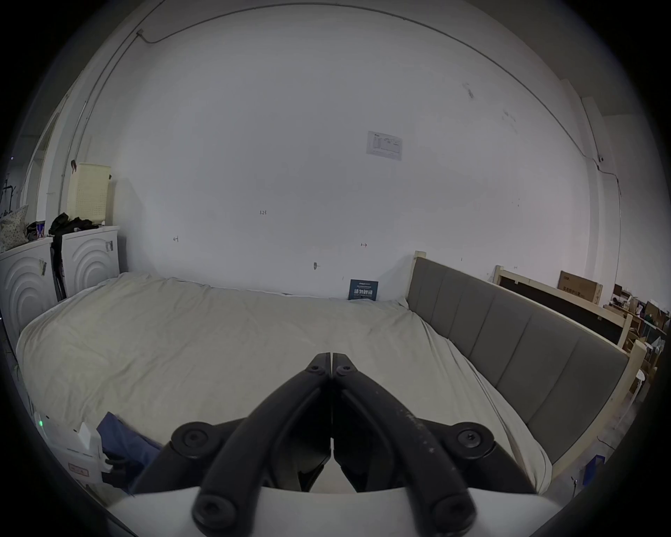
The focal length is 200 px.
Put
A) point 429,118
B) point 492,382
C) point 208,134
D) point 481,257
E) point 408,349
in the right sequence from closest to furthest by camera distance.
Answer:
point 492,382 < point 408,349 < point 208,134 < point 429,118 < point 481,257

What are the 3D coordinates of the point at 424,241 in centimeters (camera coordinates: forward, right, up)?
(118.6, 56.7, 17.7)

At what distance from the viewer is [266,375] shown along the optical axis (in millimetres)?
477

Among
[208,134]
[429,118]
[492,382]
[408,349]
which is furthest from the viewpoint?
[429,118]

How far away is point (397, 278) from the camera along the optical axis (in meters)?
1.22

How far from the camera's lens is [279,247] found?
113.1cm

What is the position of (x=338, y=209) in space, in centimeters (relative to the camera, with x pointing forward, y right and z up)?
(111.1, 1.4, 34.1)

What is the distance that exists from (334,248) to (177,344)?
92.3cm

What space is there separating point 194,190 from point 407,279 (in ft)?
4.94

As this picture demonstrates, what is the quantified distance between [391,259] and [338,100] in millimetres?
1075

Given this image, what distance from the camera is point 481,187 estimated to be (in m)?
1.13

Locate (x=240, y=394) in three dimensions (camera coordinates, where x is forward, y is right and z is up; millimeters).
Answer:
(390, -233, -309)

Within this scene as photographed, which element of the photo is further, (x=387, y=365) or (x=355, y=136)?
(x=355, y=136)

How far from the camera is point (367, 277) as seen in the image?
120.8cm

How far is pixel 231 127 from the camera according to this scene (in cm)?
93.7

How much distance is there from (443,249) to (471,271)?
334 mm

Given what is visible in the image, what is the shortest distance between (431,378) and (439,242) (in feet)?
3.11

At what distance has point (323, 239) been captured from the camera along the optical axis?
1.14m

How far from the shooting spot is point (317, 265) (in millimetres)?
1171

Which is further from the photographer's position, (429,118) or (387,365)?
(429,118)

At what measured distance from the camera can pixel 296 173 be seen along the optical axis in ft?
3.44

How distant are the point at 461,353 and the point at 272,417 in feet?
2.45

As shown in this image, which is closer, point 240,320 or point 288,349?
point 288,349
